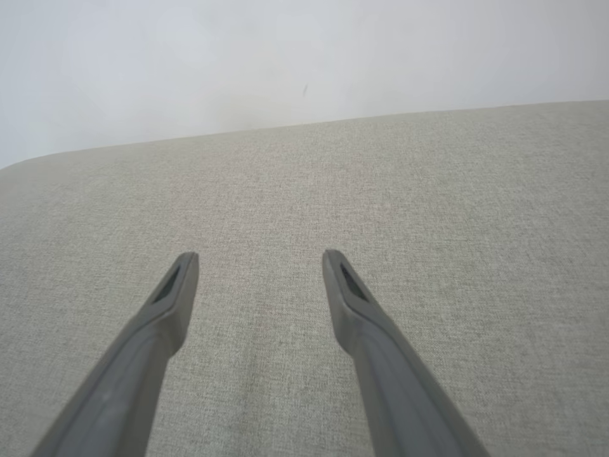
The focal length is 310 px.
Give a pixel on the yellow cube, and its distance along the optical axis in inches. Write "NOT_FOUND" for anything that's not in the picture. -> NOT_FOUND
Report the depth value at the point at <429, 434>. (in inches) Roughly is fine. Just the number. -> 2
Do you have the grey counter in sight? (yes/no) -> yes
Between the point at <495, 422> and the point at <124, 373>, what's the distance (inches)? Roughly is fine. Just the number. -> 6
